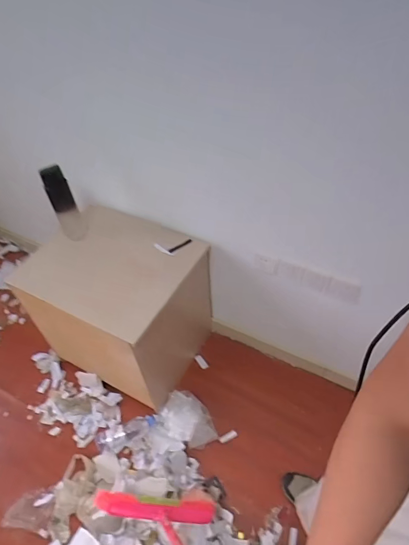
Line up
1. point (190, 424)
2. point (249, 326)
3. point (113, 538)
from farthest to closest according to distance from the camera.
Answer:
point (249, 326), point (190, 424), point (113, 538)

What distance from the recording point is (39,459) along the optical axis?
4.538 feet

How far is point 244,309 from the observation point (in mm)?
1475

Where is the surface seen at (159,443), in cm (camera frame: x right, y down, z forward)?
(-16.5, 62.5, 134.7)

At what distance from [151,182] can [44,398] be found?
983 millimetres

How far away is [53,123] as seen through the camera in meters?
1.155

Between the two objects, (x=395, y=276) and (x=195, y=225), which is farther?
(x=195, y=225)

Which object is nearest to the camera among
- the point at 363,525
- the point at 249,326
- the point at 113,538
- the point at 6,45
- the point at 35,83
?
the point at 363,525

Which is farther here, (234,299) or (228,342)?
(228,342)

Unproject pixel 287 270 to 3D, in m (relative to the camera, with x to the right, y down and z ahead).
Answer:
(0.272, -0.006, 1.214)

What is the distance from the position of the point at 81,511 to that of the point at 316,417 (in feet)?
2.909

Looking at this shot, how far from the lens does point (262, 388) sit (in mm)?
1525

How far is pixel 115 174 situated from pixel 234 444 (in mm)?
1068

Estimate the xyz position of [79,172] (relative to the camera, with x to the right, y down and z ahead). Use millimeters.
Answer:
(-454, -363, 1344)

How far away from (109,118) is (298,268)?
2.326 feet

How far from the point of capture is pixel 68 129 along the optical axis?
1.160m

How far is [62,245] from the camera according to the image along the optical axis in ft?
4.253

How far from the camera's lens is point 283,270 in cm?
122.4

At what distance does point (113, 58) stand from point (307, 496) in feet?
4.050

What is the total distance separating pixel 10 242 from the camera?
2.167m

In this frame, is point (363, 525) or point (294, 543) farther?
point (294, 543)

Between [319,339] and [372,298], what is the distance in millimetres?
317

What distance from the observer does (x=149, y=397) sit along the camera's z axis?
1.332 metres
